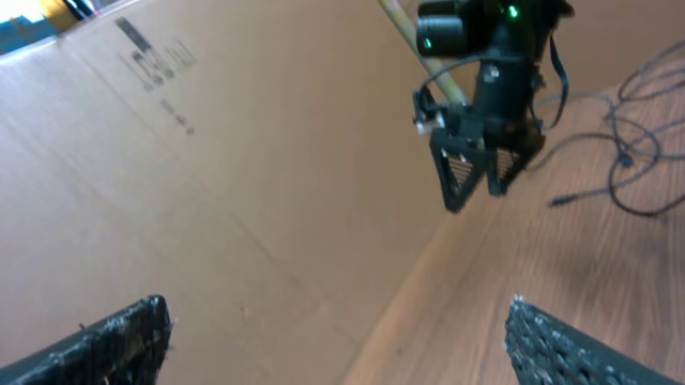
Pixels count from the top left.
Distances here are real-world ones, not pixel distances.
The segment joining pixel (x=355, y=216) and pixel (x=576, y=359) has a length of 685 millimetres.
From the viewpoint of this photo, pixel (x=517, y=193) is 723 millimetres away.
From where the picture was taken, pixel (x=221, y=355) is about 562 millimetres away.
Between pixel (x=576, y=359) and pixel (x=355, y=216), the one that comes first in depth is pixel (x=576, y=359).
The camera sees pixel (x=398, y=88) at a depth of 911 millimetres.
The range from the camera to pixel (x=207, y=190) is 613 millimetres.
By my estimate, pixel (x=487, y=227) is 706 millimetres from the camera.
